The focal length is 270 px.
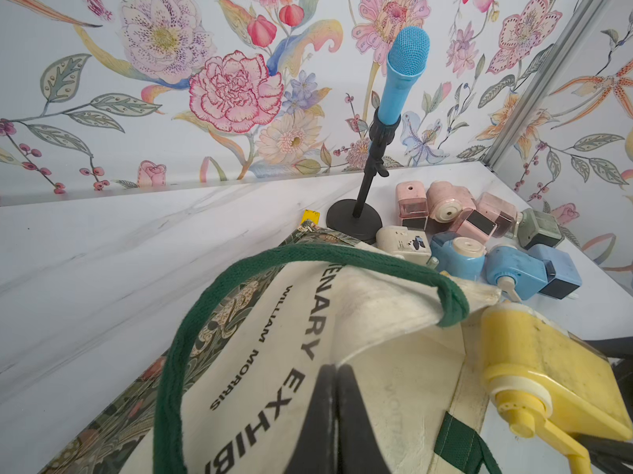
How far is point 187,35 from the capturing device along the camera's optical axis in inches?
15.49

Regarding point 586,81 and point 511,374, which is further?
point 586,81

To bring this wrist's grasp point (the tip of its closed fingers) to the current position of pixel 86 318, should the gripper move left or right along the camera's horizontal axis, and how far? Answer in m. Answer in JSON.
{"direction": "left", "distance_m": 0.288}

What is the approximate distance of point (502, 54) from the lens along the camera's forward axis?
0.568 meters

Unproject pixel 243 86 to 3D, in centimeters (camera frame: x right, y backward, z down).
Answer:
(-12.2, -46.0, -24.1)

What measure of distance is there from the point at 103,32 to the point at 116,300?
33.1 cm

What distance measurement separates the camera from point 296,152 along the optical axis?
0.581 m

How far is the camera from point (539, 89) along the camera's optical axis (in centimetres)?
65.0

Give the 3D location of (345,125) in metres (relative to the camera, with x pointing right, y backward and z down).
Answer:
(0.064, -0.573, -0.228)

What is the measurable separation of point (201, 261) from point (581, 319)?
66.1 cm

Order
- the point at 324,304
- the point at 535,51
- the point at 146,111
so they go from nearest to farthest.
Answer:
the point at 324,304 → the point at 146,111 → the point at 535,51

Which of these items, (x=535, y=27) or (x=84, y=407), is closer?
(x=84, y=407)

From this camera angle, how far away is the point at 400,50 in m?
0.296

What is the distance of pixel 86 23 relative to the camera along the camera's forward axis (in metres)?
0.359

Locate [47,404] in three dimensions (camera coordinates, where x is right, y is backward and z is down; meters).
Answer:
(-0.271, -0.296, 0.159)

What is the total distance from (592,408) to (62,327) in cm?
50.6

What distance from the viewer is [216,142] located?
51.4 cm

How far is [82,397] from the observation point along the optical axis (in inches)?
11.92

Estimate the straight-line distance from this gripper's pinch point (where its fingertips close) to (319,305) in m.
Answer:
0.053

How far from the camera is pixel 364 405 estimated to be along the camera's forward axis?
0.075 m

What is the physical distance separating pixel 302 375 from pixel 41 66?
1.685 feet

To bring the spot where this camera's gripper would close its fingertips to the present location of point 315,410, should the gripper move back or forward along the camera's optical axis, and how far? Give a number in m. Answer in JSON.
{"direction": "back", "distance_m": 0.022}

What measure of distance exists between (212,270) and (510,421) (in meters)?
0.382

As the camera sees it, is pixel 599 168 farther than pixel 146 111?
Yes

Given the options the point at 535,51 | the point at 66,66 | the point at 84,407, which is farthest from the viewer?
the point at 535,51

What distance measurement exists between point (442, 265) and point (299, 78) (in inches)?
15.67

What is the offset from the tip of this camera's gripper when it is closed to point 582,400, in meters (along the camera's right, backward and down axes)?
(0.153, -0.054, 0.045)
